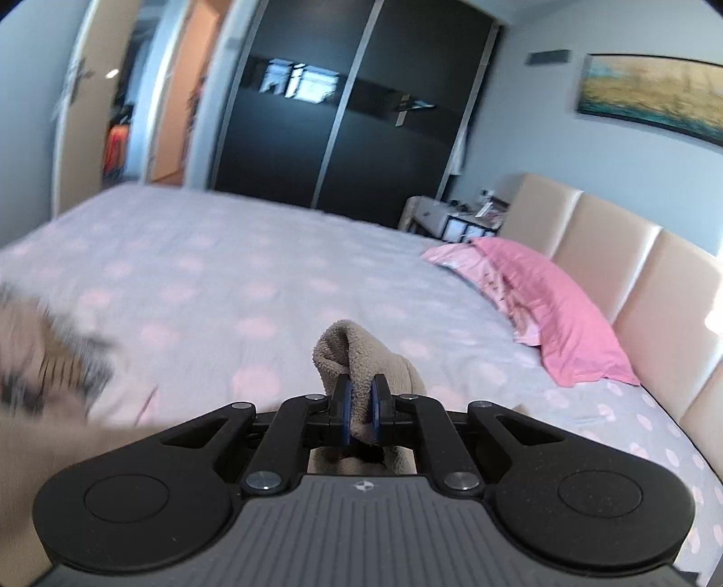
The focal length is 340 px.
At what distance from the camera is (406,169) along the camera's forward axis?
2297 millimetres

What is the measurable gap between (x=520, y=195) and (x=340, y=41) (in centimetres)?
154.3

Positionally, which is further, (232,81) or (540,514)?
(232,81)

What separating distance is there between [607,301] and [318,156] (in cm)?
192.8

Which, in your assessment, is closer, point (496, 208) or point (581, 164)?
point (581, 164)

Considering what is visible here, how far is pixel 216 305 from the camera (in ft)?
1.986

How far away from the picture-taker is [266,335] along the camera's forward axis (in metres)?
0.579

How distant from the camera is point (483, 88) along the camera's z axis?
2.100m

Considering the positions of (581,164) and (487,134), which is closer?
(581,164)

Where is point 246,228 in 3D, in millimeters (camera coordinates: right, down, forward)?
(-382, -233, 1020)

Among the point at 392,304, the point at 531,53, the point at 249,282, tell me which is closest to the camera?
the point at 249,282

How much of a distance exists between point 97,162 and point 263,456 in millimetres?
2593

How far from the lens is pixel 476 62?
1959 mm

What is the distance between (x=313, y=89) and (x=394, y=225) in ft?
3.816

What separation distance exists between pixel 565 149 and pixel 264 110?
184.5 cm

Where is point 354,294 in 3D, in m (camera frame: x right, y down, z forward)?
(-0.025, -0.016, 0.834)

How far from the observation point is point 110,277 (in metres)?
0.554

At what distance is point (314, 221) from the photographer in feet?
4.339

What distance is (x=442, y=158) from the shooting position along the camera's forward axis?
2302mm

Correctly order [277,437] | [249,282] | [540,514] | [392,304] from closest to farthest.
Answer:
[540,514], [277,437], [249,282], [392,304]

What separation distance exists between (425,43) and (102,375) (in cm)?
256.5

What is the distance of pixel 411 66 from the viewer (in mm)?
1923

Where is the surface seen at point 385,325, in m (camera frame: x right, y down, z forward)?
(0.046, 0.054, 0.741)
